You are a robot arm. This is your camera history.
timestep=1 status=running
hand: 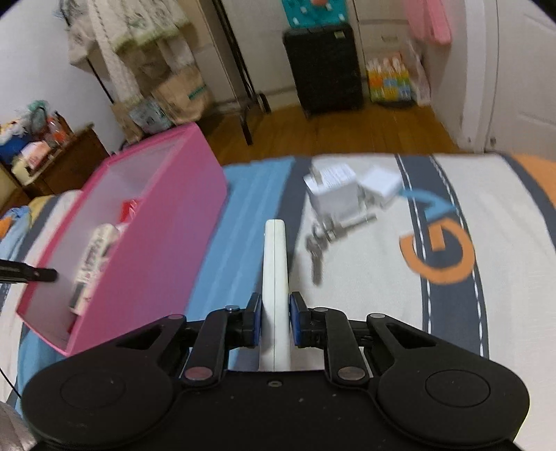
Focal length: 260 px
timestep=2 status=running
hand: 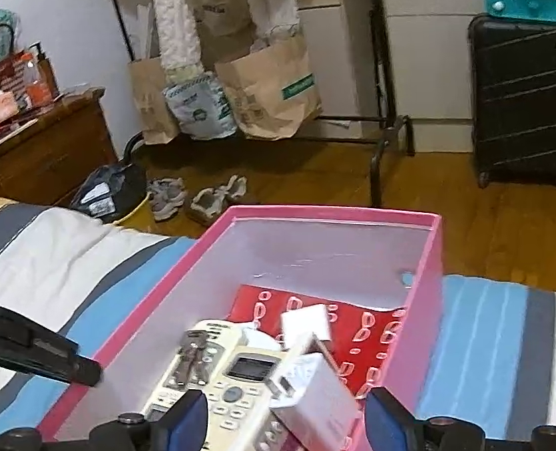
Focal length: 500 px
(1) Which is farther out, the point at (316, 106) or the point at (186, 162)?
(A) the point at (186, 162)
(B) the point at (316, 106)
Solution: (A) the point at (186, 162)
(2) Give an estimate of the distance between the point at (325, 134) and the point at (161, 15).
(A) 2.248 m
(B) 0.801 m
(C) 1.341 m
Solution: (B) 0.801 m
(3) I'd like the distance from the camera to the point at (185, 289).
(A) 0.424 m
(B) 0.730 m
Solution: (A) 0.424 m
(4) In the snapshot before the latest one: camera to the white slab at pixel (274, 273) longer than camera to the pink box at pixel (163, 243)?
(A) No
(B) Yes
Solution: (A) No
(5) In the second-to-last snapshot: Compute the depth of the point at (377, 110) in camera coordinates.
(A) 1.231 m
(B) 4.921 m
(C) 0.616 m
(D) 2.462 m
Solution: (A) 1.231 m
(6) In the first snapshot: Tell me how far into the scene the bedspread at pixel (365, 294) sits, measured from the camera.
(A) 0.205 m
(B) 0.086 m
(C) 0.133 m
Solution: (A) 0.205 m
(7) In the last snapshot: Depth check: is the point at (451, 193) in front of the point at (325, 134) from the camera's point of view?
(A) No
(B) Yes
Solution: (B) Yes
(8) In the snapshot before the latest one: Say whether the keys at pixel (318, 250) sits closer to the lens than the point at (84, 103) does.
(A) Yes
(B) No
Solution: (A) Yes
